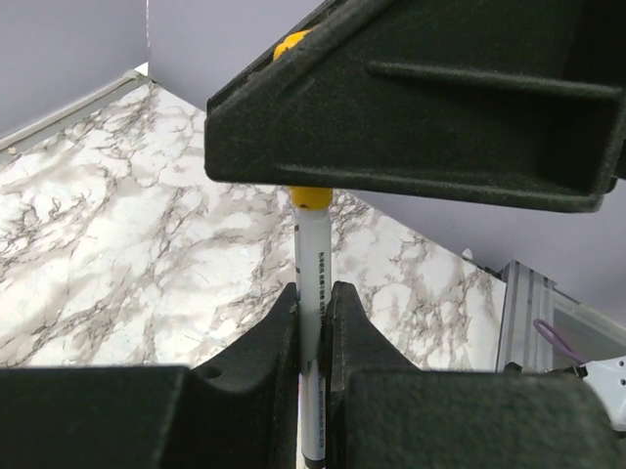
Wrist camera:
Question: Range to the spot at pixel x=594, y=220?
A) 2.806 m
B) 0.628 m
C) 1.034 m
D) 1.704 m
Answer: B) 0.628 m

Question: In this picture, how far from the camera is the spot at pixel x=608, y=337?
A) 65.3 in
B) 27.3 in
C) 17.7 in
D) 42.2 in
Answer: B) 27.3 in

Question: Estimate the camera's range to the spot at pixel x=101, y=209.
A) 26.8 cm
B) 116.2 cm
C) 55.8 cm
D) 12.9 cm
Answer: C) 55.8 cm

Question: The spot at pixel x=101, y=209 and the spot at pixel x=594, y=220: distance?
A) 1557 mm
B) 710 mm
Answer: B) 710 mm

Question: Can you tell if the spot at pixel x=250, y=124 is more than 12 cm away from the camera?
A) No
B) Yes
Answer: A) No

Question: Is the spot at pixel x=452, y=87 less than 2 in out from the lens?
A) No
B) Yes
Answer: A) No

